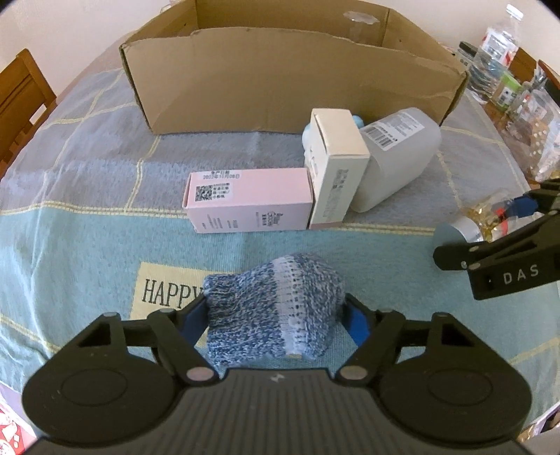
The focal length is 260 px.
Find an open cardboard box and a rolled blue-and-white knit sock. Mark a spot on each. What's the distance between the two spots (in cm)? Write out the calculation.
Open cardboard box: at (280, 81), depth ≈ 17.3 cm
Rolled blue-and-white knit sock: at (277, 308), depth ≈ 12.3 cm
Offset in the image plane ≈ 15.2 cm
Depth offset = 17.3 − 12.3 = 5.0 cm
Straight-line distance = √(offset in the image plane² + depth offset²) = √(15.2² + 5.0²) = 16.0 cm
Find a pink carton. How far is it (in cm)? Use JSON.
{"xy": [249, 200], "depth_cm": 15.1}
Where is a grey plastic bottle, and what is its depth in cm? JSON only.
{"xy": [396, 158], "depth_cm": 14.8}
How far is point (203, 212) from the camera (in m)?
0.154
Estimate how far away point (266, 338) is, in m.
0.121
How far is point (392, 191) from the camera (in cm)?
18.2
